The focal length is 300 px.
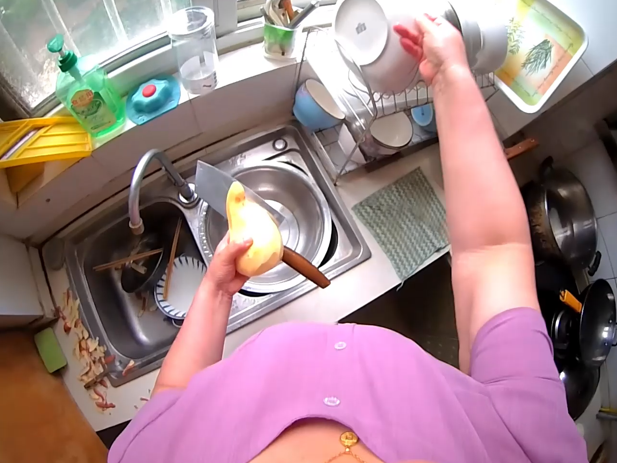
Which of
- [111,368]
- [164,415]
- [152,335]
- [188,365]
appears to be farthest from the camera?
[152,335]

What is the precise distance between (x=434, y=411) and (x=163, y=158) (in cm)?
56.0

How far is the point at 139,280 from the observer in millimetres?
736

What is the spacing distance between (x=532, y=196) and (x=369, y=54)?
2.141ft

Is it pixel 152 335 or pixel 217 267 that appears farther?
pixel 152 335

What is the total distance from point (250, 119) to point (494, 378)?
2.496ft

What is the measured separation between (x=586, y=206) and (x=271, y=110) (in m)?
1.063

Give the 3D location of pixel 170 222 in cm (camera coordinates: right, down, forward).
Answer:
(-40.2, -2.8, 79.5)

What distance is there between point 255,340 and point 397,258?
47.5cm

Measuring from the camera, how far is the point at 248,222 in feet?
1.499

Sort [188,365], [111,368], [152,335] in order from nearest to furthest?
1. [188,365]
2. [111,368]
3. [152,335]

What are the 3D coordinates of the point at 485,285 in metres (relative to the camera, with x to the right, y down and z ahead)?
(0.173, 0.053, 0.250)

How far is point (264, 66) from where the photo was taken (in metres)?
0.579

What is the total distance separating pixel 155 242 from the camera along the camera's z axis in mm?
818

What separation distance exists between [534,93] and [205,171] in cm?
70.9

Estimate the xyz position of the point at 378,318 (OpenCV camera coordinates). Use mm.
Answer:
(297, 373, 1204)

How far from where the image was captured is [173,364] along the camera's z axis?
15.41 inches

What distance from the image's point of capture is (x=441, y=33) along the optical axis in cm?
28.1

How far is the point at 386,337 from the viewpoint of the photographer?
33.2cm

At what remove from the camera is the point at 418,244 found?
72.9 centimetres

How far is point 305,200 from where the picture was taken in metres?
0.751

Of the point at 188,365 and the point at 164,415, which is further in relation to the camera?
the point at 188,365

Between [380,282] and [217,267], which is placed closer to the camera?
[217,267]
